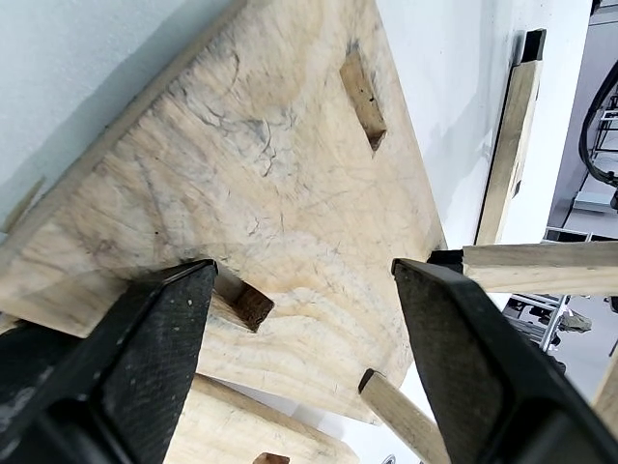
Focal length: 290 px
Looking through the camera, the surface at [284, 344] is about 13cm away.
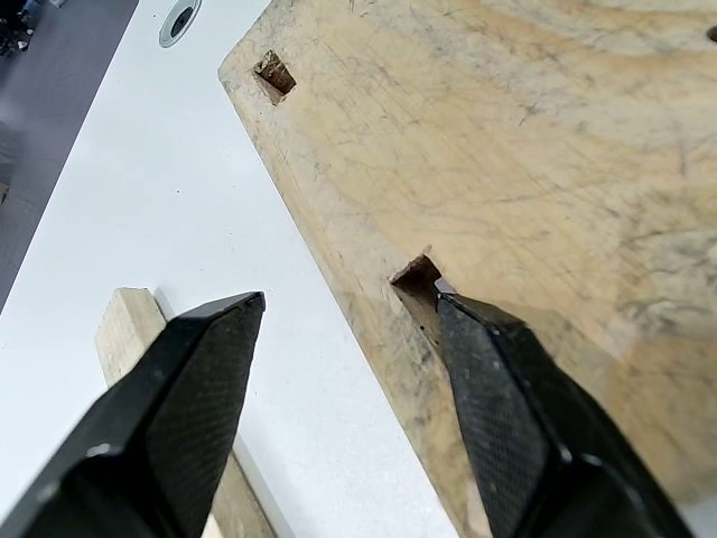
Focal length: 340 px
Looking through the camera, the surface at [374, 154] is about 12cm away.
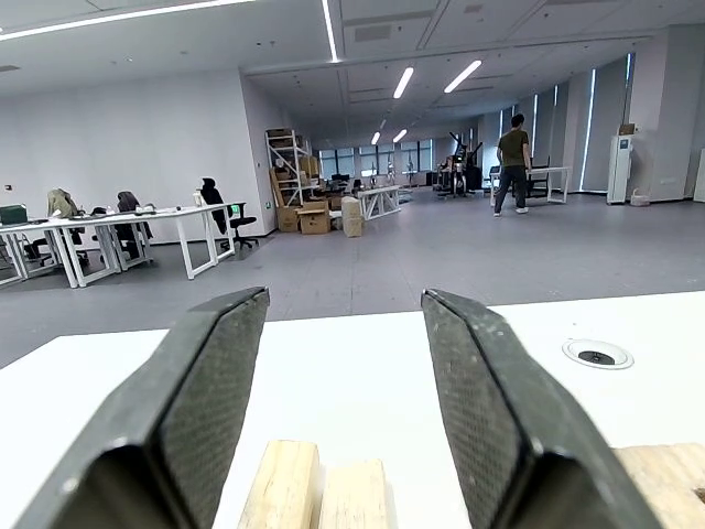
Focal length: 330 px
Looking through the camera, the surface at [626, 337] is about 36cm away.
